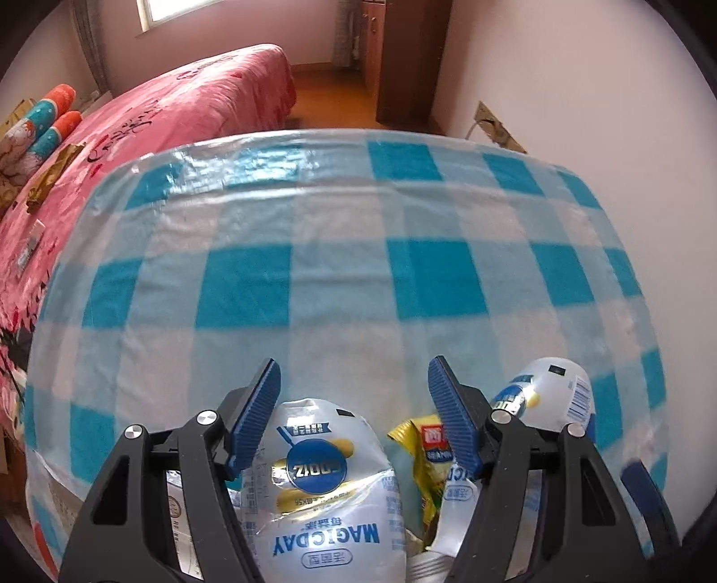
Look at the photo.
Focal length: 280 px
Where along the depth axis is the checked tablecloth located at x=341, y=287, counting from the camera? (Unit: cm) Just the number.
15.1
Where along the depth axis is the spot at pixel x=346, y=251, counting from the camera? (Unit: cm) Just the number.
16.2
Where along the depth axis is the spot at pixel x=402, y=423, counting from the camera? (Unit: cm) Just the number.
12.0
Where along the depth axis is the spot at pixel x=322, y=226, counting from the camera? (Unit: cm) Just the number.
17.0
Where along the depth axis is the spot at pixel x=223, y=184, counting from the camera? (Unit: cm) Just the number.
18.6
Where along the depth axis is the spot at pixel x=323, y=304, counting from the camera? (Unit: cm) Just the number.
14.6
